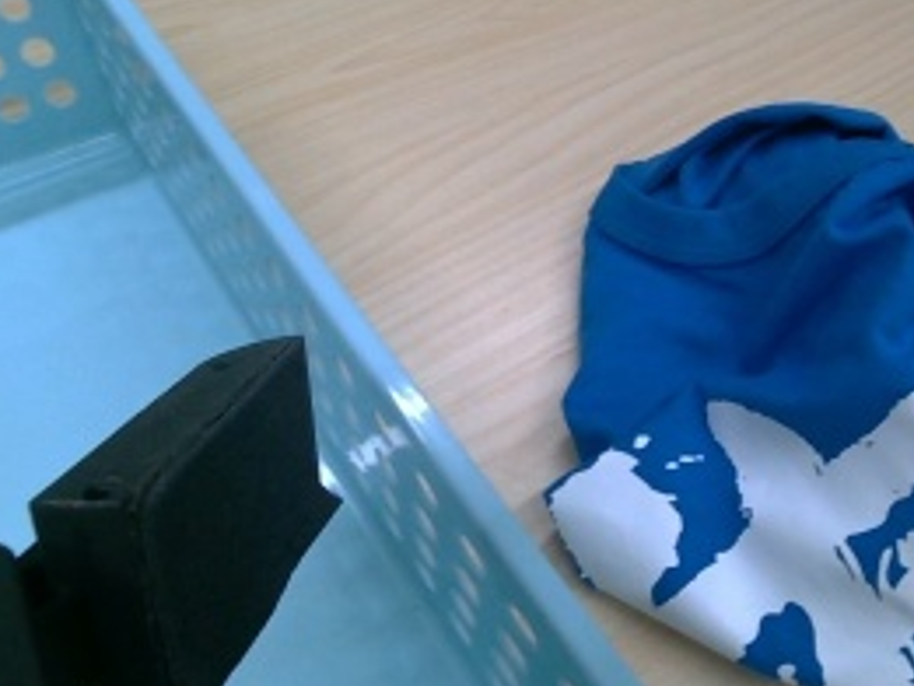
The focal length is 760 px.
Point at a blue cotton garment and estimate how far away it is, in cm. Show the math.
Location: (782, 243)
Endpoints: (773, 673), (857, 109)
Span in pixels = sqrt((857 - 773)^2 + (673 - 109)^2) = 570 px
Actual span: about 14.7 cm
Distance = focal length * actual span / span in pixels = 760 * 14.7 / 570 = 19.6 cm
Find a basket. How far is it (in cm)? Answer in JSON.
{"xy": [64, 246], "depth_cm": 24.6}
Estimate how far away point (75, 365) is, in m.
0.222
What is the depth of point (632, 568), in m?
0.185
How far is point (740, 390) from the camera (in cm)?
19.2
